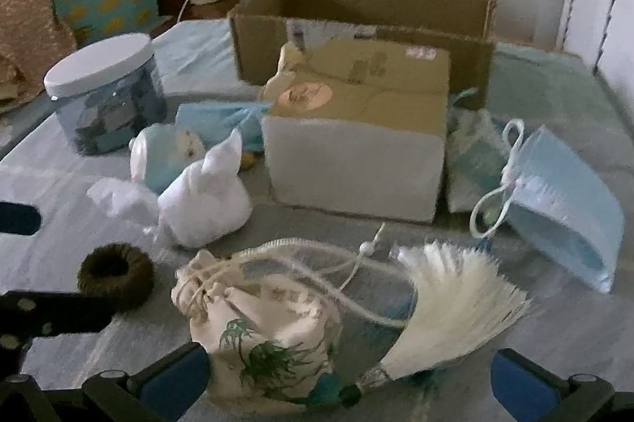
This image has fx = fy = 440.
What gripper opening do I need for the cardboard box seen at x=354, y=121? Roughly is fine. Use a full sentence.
The breadth of the cardboard box seen at x=354, y=121 is about 9 cm.
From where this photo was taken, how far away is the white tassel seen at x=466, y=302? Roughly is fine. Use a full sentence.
In camera coordinates, the white tassel seen at x=466, y=302 has a depth of 19 cm.
